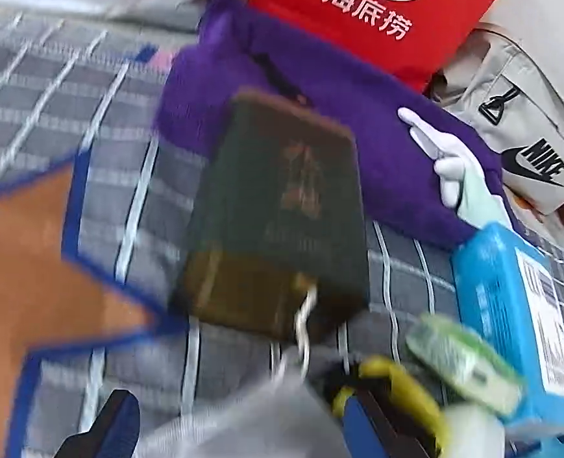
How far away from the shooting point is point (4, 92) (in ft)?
0.715

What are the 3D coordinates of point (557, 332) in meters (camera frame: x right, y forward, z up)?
(0.216, 0.249, -0.068)

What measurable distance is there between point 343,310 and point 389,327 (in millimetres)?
88

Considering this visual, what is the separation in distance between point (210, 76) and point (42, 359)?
177mm

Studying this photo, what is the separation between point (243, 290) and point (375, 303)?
117mm

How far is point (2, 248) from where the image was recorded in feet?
0.524

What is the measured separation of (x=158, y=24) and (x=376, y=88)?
239 millimetres

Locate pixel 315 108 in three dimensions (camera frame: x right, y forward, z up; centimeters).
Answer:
(3.2, 35.6, 11.2)

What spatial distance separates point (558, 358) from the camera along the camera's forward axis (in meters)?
0.232

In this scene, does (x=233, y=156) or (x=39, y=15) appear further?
(x=39, y=15)

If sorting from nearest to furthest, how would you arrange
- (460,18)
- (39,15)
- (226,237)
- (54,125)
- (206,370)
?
(226,237) < (206,370) < (54,125) < (39,15) < (460,18)

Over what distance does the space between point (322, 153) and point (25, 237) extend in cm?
15.8

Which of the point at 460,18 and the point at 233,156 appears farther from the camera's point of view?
the point at 460,18

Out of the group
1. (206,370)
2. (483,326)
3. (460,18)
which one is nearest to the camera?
(206,370)

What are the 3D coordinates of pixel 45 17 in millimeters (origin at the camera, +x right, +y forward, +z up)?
(-204, 281, 205)

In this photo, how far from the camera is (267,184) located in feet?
0.575

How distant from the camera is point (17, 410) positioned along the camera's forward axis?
12.3 cm

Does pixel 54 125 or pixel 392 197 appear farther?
pixel 392 197

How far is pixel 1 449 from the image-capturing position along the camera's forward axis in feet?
0.364

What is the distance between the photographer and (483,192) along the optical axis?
1.151 ft

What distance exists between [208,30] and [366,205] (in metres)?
0.207

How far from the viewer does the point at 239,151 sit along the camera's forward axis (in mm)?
183

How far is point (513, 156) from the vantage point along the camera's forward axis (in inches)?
18.60
